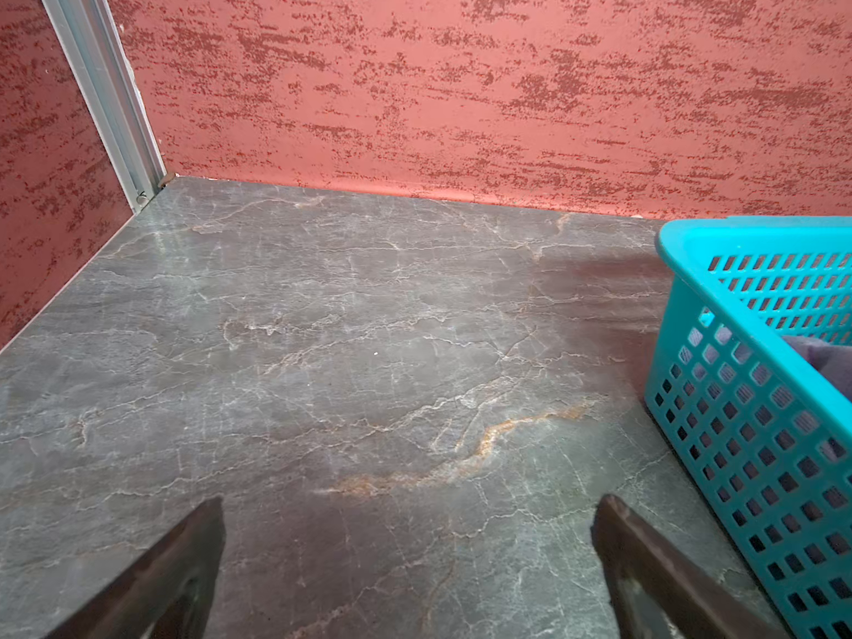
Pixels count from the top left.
Tell me whether the teal perforated basket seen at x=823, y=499 is left or right of the end effector.
right
What depth would a depth sensor at the camera report for the teal perforated basket? Answer in cm.
14.0
